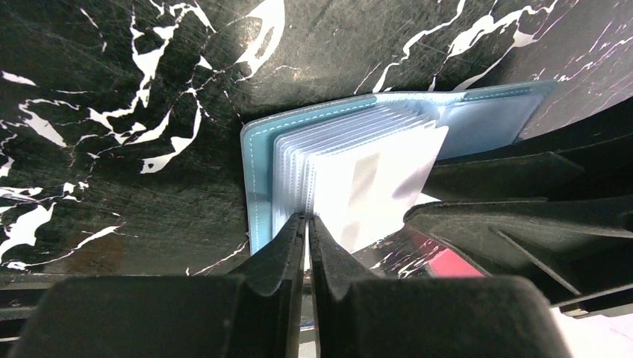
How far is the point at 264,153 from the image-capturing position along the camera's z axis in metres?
0.127

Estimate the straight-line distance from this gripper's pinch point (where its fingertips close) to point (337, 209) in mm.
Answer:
16

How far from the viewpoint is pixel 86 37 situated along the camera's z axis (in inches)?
3.15

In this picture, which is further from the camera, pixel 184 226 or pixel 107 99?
pixel 184 226

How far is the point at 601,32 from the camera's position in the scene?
0.547ft

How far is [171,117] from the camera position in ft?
0.348

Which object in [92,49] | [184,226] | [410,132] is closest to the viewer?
[92,49]

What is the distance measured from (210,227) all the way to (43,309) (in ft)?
0.427

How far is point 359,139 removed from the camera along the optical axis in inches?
4.84

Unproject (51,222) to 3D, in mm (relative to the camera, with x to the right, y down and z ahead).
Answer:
(-97, 15, 119)

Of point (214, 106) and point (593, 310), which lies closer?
point (214, 106)

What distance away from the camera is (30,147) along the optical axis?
0.095m

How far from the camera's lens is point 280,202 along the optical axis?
0.144 metres

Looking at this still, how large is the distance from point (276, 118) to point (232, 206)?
55 millimetres

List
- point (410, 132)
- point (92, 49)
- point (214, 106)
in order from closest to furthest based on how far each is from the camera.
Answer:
1. point (92, 49)
2. point (214, 106)
3. point (410, 132)

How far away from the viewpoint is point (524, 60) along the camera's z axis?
0.519 feet

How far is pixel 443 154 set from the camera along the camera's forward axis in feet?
0.564

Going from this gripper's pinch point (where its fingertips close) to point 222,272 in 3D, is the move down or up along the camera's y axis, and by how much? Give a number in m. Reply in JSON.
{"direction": "down", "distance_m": 0.038}

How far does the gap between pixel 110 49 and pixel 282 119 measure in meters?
0.057

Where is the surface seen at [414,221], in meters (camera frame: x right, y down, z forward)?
(0.048, 0.018, 0.150)

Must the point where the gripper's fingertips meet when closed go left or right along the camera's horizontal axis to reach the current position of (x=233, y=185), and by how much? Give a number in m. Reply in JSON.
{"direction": "left", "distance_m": 0.032}

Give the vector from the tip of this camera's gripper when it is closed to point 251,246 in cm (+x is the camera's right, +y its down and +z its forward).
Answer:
(-3.1, 1.9, 3.3)

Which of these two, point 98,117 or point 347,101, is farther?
point 347,101

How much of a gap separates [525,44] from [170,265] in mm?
207

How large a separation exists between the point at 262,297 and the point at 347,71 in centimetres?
10.0

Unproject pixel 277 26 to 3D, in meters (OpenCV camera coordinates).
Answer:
(-0.010, -0.047, 0.097)

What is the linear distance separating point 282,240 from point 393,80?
80 mm
